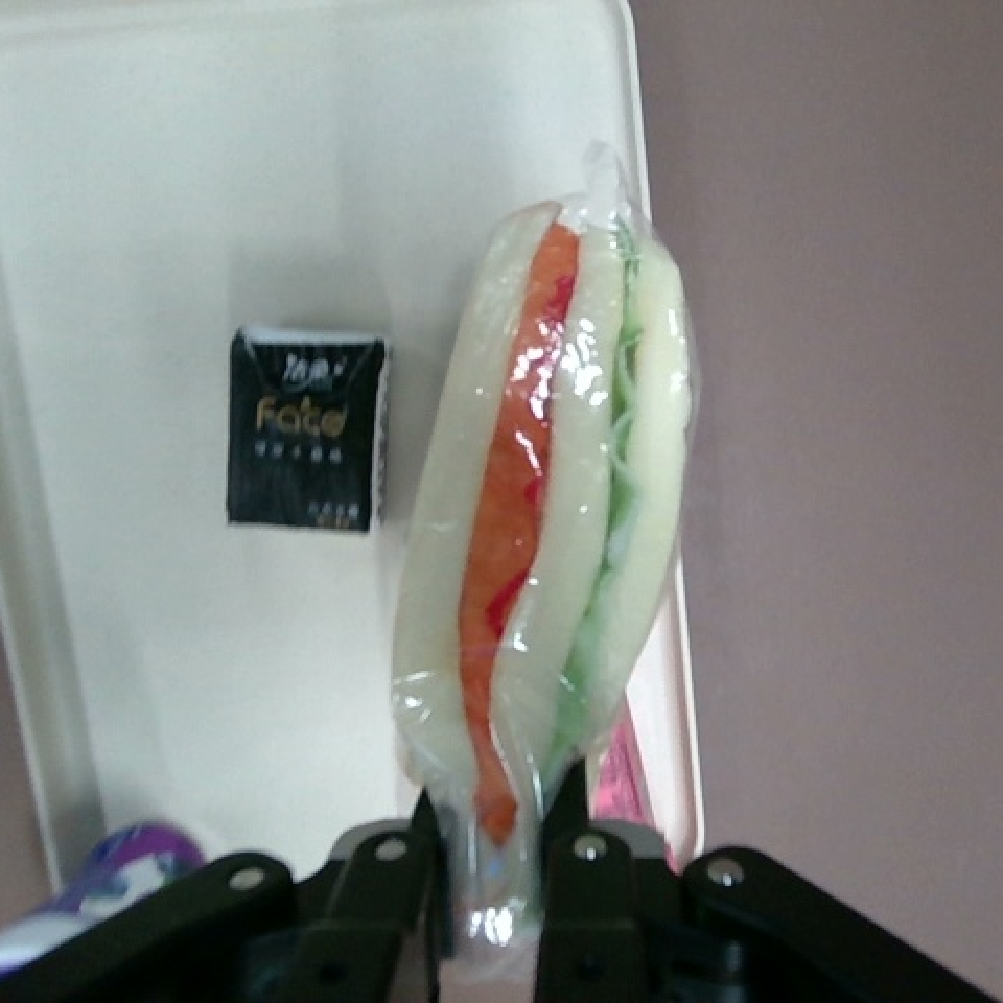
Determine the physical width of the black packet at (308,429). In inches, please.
Roughly 2.1 inches.

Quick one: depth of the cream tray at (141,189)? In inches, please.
Looks like 12.0 inches.

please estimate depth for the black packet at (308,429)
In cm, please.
Around 29.0 centimetres.

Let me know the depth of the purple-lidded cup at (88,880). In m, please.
The camera is 0.303 metres from the purple-lidded cup at (88,880).

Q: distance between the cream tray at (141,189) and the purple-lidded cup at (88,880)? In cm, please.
I get 26.4 centimetres.

